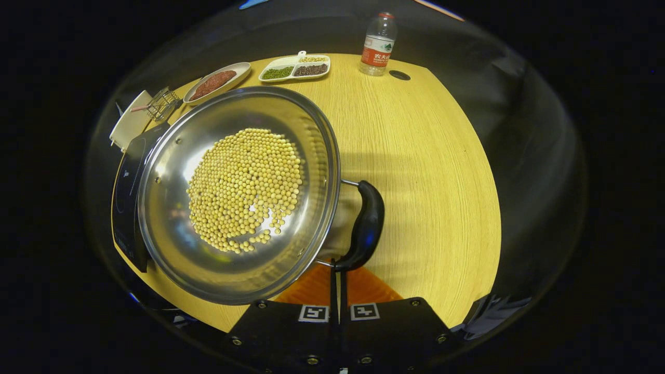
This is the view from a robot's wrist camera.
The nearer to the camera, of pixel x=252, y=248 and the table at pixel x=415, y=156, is pixel x=252, y=248.
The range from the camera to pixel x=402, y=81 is twenty-nine centimetres.
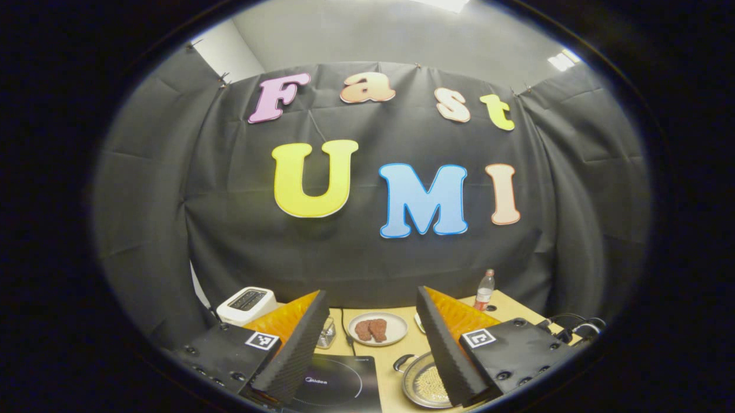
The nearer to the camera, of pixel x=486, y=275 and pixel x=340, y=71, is pixel x=486, y=275.
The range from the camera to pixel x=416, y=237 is sixty-eight centimetres.
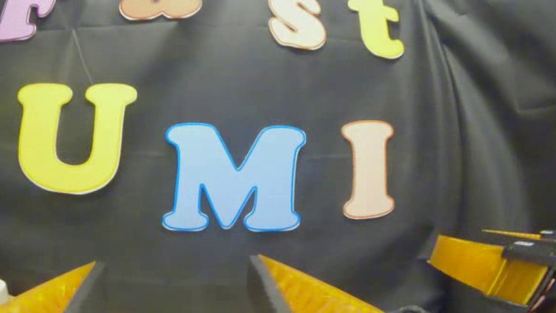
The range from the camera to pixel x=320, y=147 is sixty-four centimetres.
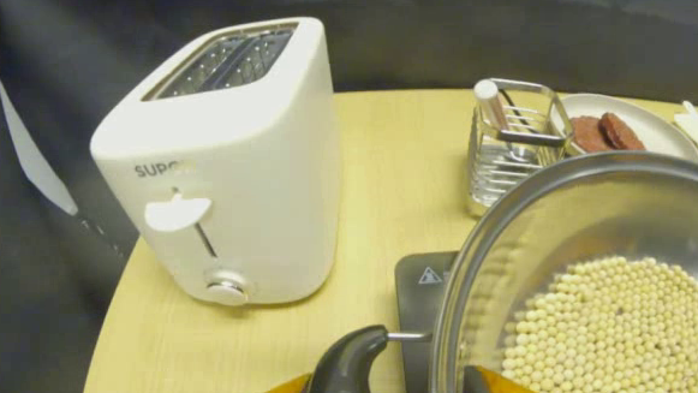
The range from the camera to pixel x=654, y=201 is eighteen centimetres.
